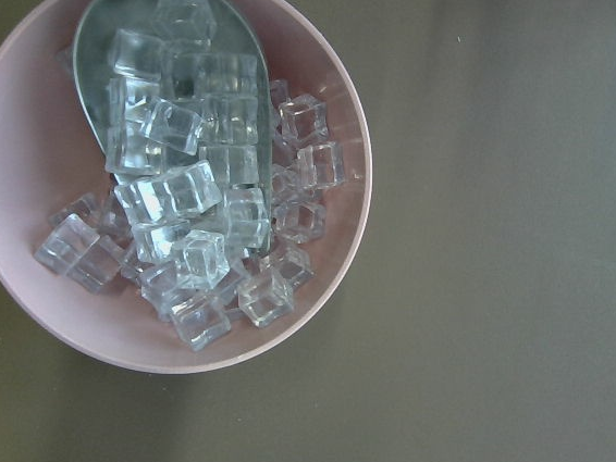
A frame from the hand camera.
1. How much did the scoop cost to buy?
Can't tell from the photo
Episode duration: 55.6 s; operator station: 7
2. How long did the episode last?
The episode lasted 55.6 seconds.
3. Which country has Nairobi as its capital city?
Kenya
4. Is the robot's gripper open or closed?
Can't tell, no gripper is visible
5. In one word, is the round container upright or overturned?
Upright
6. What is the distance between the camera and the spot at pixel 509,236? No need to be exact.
The depth is 34 cm.
